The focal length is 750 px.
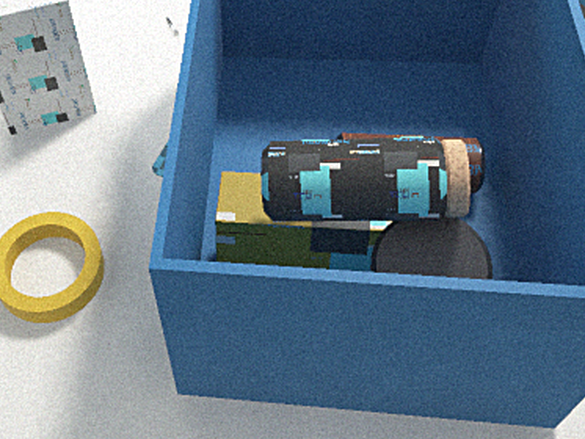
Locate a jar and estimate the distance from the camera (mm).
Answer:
[366,179], 544 mm

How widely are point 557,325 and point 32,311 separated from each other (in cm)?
41.8

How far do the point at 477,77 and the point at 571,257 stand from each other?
12.20 inches

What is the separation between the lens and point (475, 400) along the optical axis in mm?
618

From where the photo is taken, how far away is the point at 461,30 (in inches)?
32.28

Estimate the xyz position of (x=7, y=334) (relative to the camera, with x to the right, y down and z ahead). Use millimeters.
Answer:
(-257, 105, 669)

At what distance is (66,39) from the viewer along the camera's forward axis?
0.71 m

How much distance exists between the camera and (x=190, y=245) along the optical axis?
62.4 cm

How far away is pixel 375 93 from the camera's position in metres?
0.83

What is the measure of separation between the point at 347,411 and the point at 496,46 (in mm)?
399

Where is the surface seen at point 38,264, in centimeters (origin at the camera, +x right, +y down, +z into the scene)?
(-24.3, 4.4, 70.8)

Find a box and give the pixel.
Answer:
(29, 47)

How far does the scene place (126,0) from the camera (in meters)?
0.91

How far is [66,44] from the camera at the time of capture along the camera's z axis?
0.71 m

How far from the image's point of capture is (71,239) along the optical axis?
0.72 meters
